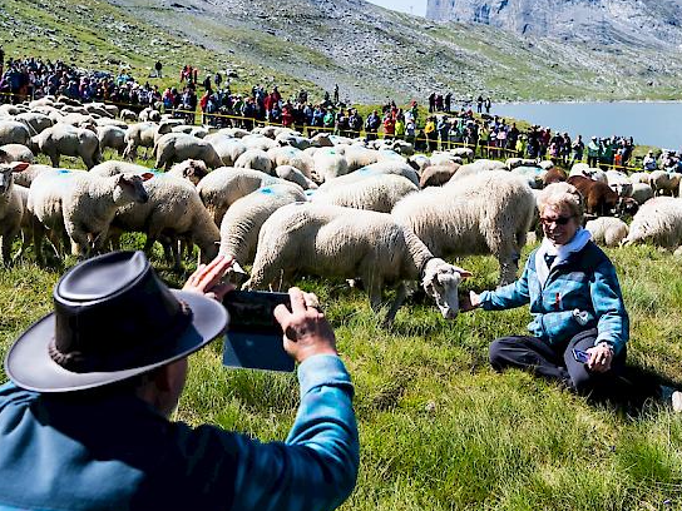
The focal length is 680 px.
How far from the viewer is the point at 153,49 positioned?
237 feet

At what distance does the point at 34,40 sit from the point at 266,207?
2404 inches

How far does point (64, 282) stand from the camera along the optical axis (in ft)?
5.14

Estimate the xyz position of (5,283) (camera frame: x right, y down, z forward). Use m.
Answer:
(-3.62, 0.30, 7.28)

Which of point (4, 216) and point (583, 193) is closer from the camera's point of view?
point (4, 216)

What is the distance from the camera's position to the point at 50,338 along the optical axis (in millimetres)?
1633

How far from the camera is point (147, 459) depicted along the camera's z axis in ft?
4.63

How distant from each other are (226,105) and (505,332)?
2950 cm

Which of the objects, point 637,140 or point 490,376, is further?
point 637,140

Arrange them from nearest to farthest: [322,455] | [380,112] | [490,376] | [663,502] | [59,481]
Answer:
[59,481], [322,455], [663,502], [490,376], [380,112]

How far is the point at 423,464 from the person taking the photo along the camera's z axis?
3.81 metres

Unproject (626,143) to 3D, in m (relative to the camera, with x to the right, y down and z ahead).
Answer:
(14.48, -5.70, 35.16)

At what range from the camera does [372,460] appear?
3.84 m

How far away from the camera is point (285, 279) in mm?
7482

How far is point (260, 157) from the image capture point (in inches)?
587

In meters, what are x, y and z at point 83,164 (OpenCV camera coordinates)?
(-6.82, -2.41, 17.90)

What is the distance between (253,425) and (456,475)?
1257 mm

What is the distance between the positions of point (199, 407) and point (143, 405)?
118 inches

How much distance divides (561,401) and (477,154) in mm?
31318

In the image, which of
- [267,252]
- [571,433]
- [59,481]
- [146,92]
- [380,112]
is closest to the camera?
[59,481]

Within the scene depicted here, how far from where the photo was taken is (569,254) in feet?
15.4

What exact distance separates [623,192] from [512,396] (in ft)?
55.6

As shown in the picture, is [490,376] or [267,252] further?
[267,252]
